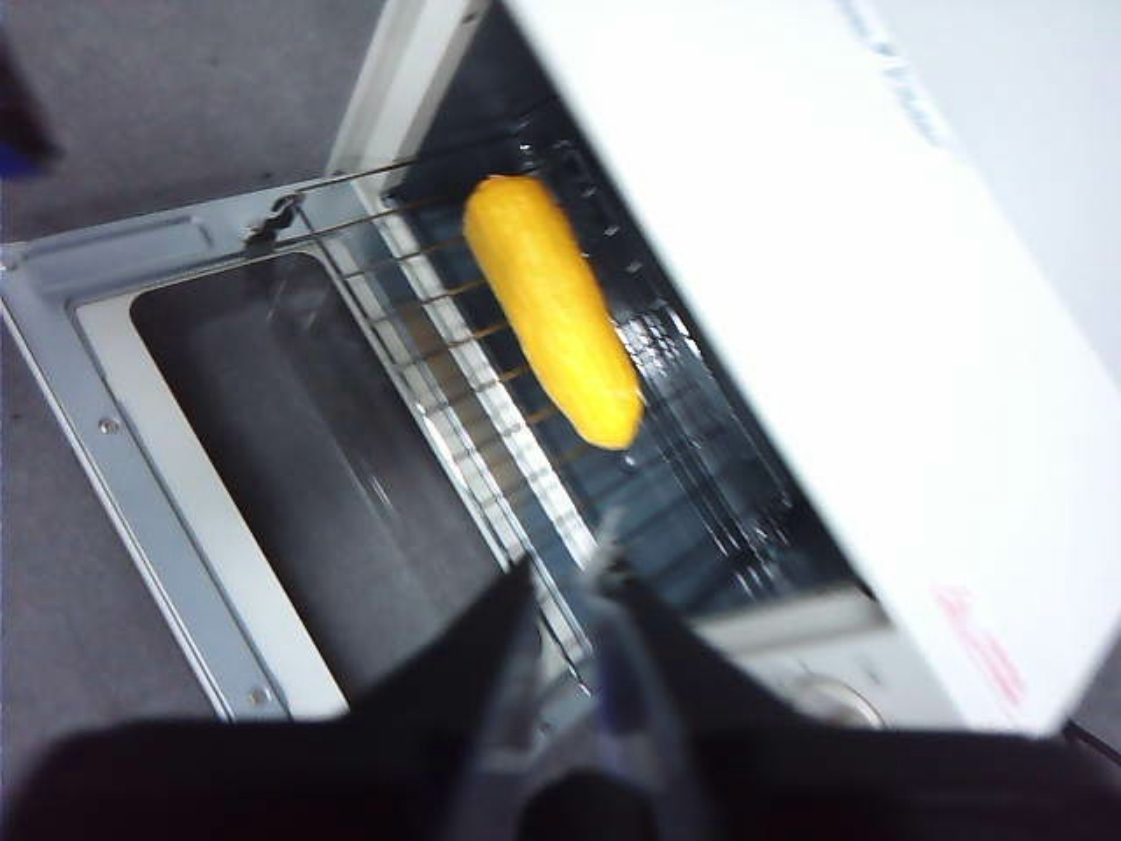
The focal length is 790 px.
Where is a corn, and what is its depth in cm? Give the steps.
Position in the image: (522, 244)
Opposite edges: (489, 177), (627, 445)
Span in pixels = sqrt((627 - 489)**2 + (445 - 177)**2) = 301 px
Real span ~ 13.4 cm
Distance from the camera = focal length * real span / span in pixels = 790 * 13.4 / 301 = 35.2 cm
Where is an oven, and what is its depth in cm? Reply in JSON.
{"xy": [866, 482], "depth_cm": 26.4}
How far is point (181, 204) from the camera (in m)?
0.399
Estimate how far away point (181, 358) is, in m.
0.373
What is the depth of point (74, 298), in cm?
34.4
